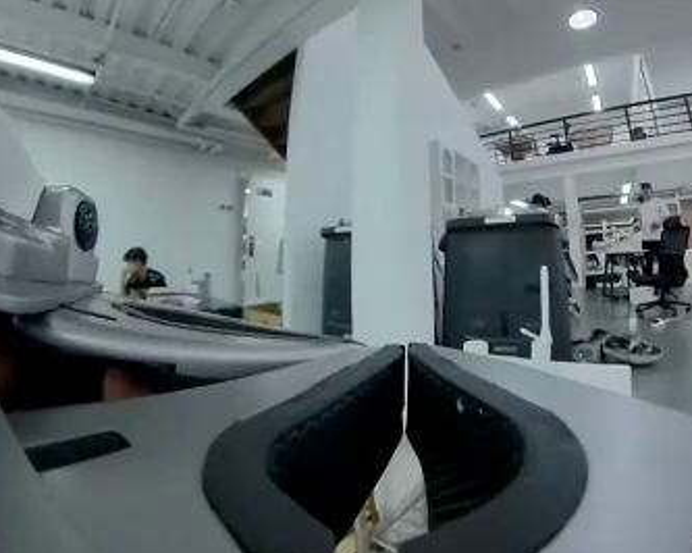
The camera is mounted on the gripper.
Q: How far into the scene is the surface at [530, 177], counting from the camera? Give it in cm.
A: 507.2 centimetres.
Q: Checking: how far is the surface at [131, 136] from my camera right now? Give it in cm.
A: 327.6 centimetres.
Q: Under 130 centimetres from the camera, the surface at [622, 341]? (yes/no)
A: No.
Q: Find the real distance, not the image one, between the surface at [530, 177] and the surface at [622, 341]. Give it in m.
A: 4.383 metres.
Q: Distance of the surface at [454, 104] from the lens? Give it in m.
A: 2.924 metres.
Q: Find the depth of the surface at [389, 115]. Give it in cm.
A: 98.8 centimetres.
